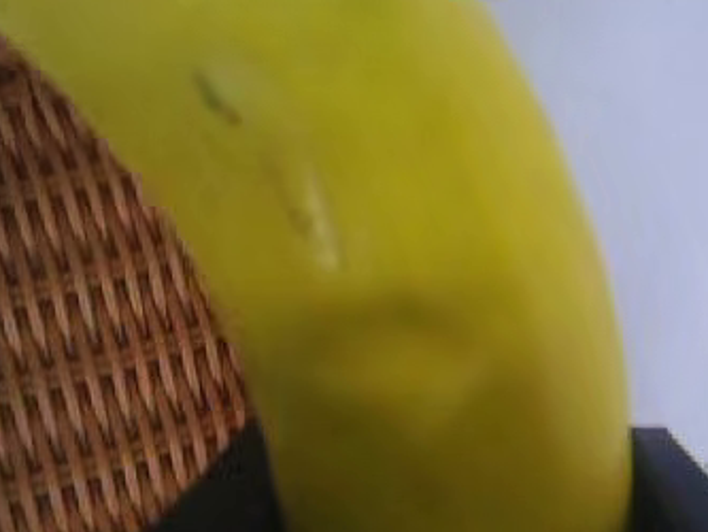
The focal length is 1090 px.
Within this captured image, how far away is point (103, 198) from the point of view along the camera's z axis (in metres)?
0.252

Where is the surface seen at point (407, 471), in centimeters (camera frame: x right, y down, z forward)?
(0.5, 1.7, 9.3)

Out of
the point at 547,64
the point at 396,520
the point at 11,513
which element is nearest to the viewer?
the point at 396,520

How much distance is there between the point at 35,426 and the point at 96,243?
1.62 inches

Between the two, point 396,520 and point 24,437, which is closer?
point 396,520

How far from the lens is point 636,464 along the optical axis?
0.106 metres

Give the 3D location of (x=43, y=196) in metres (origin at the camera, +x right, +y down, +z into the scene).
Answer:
(-0.067, -0.015, 0.247)

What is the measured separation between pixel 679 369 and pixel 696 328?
1.3 centimetres

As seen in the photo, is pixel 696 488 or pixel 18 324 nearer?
pixel 696 488

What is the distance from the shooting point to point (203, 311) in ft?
0.842

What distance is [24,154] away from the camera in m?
0.247

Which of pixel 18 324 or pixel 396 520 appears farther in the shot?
pixel 18 324

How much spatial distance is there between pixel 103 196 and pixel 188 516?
165 millimetres

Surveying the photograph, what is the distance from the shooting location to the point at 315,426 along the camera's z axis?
0.307 ft

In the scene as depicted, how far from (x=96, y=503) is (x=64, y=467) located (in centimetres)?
1.1

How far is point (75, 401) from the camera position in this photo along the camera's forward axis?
245mm

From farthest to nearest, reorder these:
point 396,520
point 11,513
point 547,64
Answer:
point 547,64, point 11,513, point 396,520

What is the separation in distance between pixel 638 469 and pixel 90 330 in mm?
167

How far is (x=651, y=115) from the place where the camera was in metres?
0.312

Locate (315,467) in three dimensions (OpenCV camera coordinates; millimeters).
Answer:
(-3, 17, 95)

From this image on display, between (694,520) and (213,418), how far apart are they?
173 mm

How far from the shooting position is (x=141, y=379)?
0.251 meters

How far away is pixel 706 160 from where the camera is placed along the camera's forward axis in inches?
12.51
